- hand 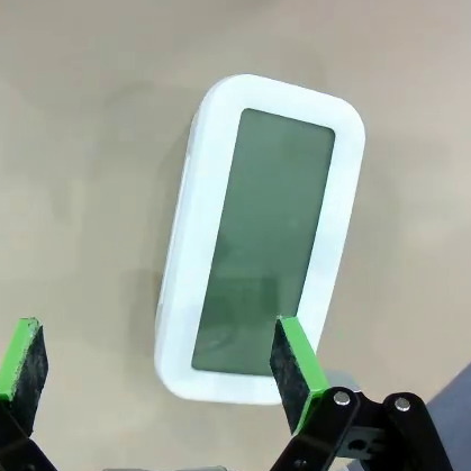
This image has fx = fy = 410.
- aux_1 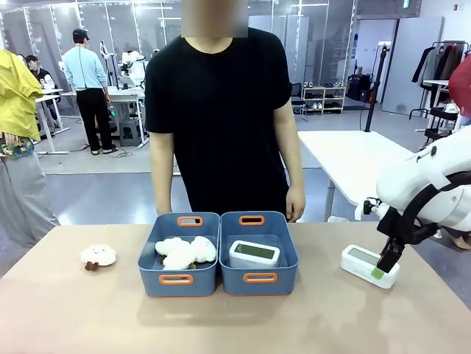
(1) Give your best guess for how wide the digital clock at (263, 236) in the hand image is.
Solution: About 71 mm across.
